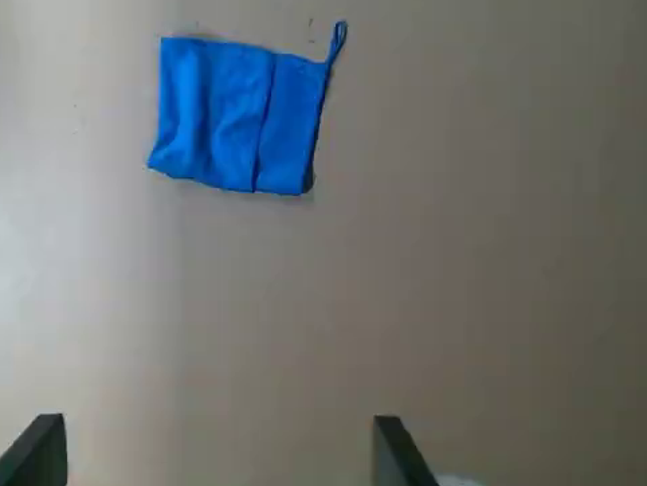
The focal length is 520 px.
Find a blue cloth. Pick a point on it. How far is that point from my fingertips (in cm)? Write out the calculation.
Where the fingertips would meet: at (222, 420), depth ≈ 15.6 cm
Blue cloth: at (242, 105), depth ≈ 54.6 cm
Ahead = object depth - fingertip depth = 54.6 - 15.6 = 39.0 cm
Right of the fingertips ≈ -0.1 cm
Down from the fingertips ≈ -19.4 cm
Distance = √(ahead² + right² + down²) = √(39.0² + (-0.1)² + (-19.4)²) = 43.6 cm
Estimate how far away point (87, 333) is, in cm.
60.5
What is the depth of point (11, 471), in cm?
10.8
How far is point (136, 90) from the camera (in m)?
0.55
